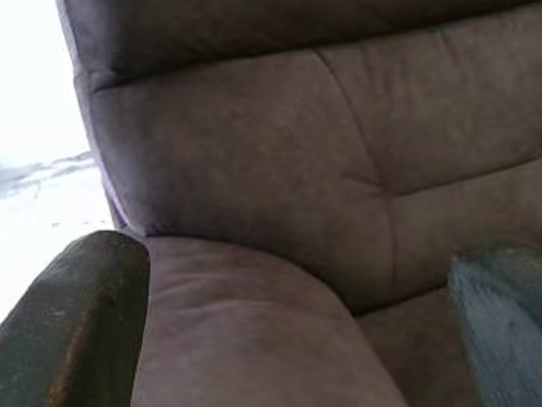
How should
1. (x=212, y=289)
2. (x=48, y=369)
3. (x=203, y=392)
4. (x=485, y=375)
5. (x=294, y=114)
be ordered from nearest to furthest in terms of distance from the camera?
(x=48, y=369), (x=485, y=375), (x=203, y=392), (x=212, y=289), (x=294, y=114)

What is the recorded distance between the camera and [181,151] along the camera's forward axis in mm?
694

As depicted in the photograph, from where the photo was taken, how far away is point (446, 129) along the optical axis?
75.4cm

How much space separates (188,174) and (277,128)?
113 millimetres

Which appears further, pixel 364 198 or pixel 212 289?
pixel 364 198

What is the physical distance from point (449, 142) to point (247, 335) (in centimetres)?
37.3

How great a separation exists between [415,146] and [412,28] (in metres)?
0.14

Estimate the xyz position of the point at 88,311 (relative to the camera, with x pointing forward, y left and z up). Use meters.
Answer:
(0.070, 0.021, -0.012)

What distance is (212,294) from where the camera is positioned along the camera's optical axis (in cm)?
60.2

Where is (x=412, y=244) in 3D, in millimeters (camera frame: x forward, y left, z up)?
(746, -169, -50)

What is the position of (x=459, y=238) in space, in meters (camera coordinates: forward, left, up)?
(0.759, -0.230, -0.043)

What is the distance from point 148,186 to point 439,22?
0.41m

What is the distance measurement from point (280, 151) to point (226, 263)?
141 millimetres

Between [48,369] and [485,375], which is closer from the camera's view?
[48,369]

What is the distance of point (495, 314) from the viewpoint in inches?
3.27

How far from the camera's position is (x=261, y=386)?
46.7 centimetres

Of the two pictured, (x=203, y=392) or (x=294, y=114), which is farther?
(x=294, y=114)

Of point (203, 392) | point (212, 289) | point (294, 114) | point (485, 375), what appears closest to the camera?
point (485, 375)

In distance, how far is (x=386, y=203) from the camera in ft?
2.42

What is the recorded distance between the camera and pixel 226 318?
562 mm

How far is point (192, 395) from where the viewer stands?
1.514 feet

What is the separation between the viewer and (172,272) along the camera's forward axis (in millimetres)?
653

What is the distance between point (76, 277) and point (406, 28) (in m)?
0.74
